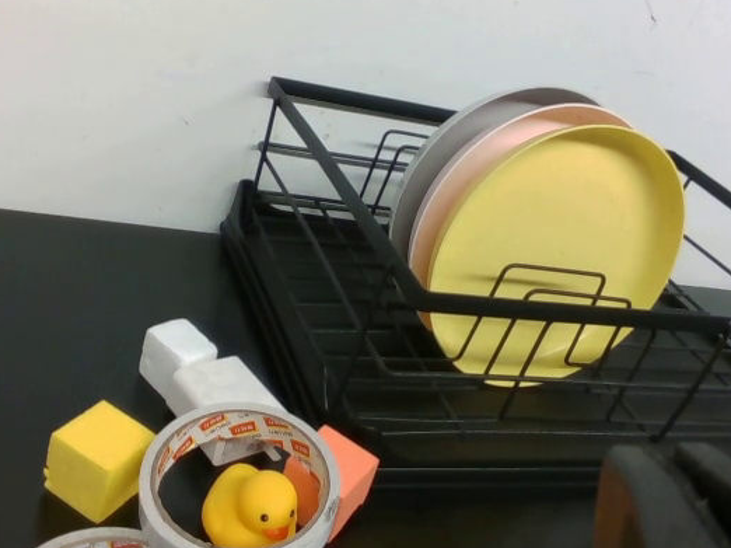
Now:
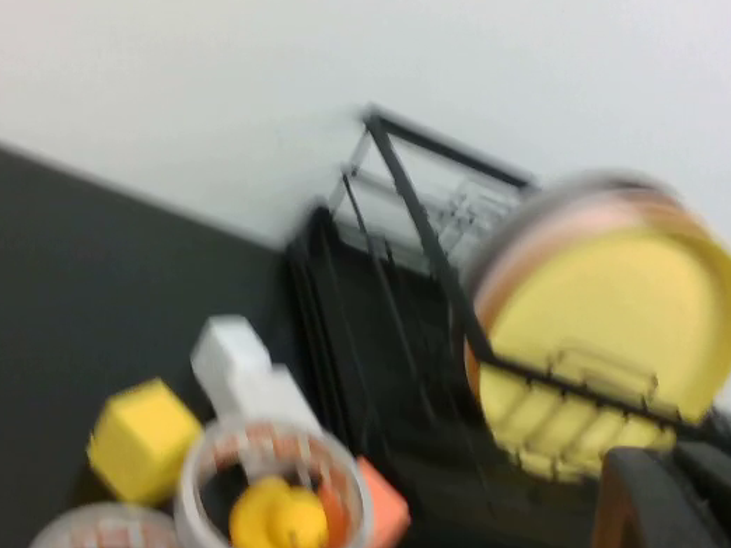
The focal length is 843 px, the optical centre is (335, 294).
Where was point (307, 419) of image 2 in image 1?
[262, 398]
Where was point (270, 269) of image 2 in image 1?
[210, 255]
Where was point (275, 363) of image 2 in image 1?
[221, 352]
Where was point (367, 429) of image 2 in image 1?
[326, 391]
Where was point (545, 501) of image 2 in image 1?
[518, 420]
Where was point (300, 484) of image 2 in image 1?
[269, 461]
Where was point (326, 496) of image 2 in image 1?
[294, 469]
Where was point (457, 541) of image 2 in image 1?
[436, 480]
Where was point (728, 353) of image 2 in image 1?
[671, 236]
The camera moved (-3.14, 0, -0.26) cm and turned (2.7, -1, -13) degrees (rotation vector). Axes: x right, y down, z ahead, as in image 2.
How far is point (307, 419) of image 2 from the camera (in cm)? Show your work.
In image 1: (262, 398)
Lens distortion: small
Corrected for the turn = (262, 398) rotated by (-2.7, 1, 13) degrees = (250, 420)
Parallax in x = 250 − 307 = -57 px
Pixels from centre = 250 − 335 = -85 px
Depth = (focal length × move right − pixels from centre × move ahead) ÷ parallax = (843 × (-3.14) − (-85) × (-0.26)) ÷ (-57) = (-2647.02 − 22.1) ÷ (-57) = -2669.12 ÷ (-57) = 46.8 cm
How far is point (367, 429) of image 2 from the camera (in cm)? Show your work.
In image 1: (326, 391)
Lens distortion: small
Corrected for the turn = (326, 391) rotated by (-2.7, 1, 13) degrees = (314, 428)
Parallax in x = 314 − 367 = -53 px
Pixels from centre = 314 − 335 = -21 px
Depth = (focal length × move right − pixels from centre × move ahead) ÷ parallax = (843 × (-3.14) − (-21) × (-0.26)) ÷ (-53) = (-2647.02 − 5.46) ÷ (-53) = -2652.48 ÷ (-53) = 50.0 cm
